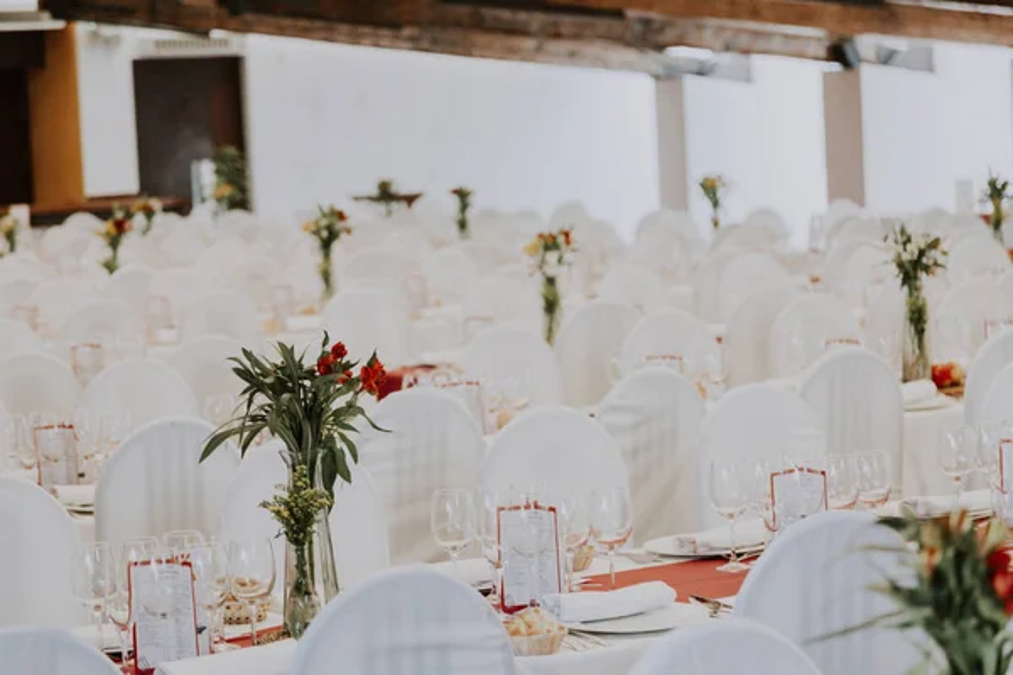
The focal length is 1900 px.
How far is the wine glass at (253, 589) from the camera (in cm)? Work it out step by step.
Endpoints: (242, 540), (255, 644)
True size ~ 20.3 cm
Size in the image = sqrt((255 - 242)**2 + (644 - 540)**2) = 105 px
Distance = focal length * true size / size in the image = 1900 * 20.3 / 105 = 367.3 cm
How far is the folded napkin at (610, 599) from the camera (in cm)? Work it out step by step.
Endpoints: (555, 610), (676, 594)
True size ~ 23.6 cm
Size in the image = sqrt((676 - 555)**2 + (610 - 594)**2) = 122 px
Distance = focal length * true size / size in the image = 1900 * 23.6 / 122 = 367.5 cm
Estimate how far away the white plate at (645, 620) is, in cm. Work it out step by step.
Endpoints: (574, 631), (703, 607)
True size ~ 25.0 cm
Size in the image = sqrt((703 - 574)**2 + (631 - 607)**2) = 131 px
Distance = focal length * true size / size in the image = 1900 * 25.0 / 131 = 362.6 cm
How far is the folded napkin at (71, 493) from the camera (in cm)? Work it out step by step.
Endpoints: (52, 493), (95, 492)
True size ~ 12.1 cm
Size in the image = sqrt((95 - 52)**2 + (493 - 492)**2) = 43 px
Distance = focal length * true size / size in the image = 1900 * 12.1 / 43 = 534.7 cm
